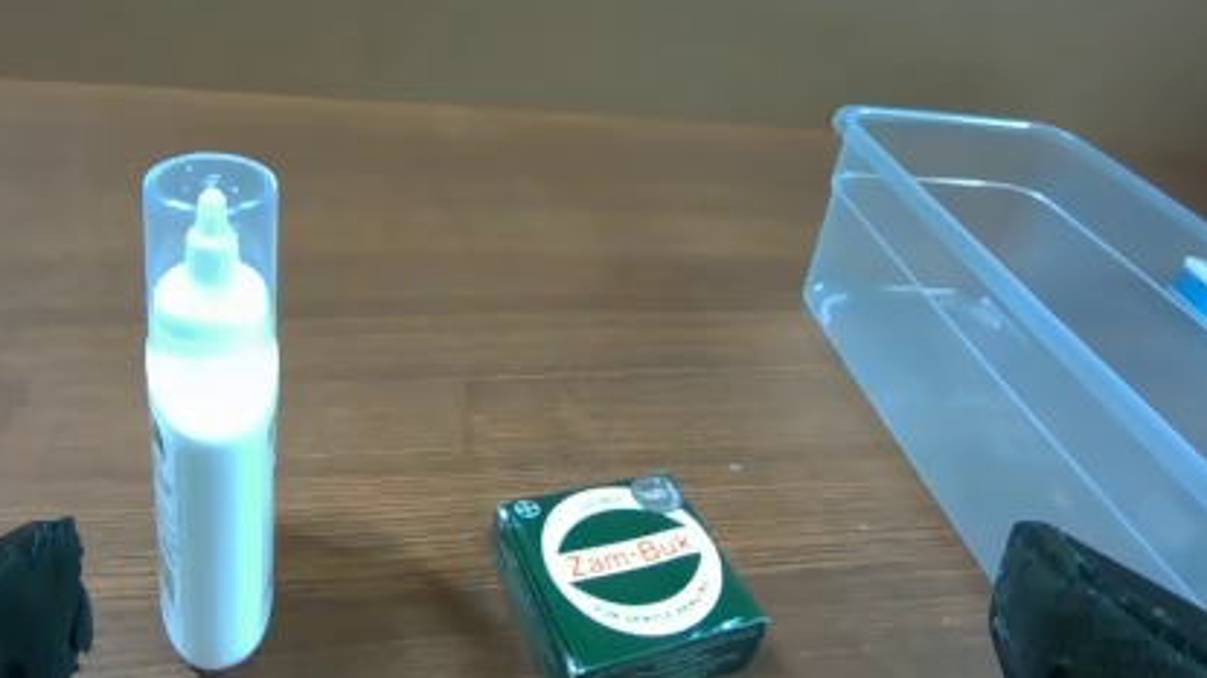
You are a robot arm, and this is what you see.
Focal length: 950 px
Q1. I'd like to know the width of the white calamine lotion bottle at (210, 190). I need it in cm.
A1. 2.7cm

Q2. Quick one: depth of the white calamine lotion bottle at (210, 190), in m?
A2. 0.206m

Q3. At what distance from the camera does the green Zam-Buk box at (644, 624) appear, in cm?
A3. 26.7cm

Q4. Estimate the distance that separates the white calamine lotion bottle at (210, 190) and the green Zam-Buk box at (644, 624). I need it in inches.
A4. 6.6in

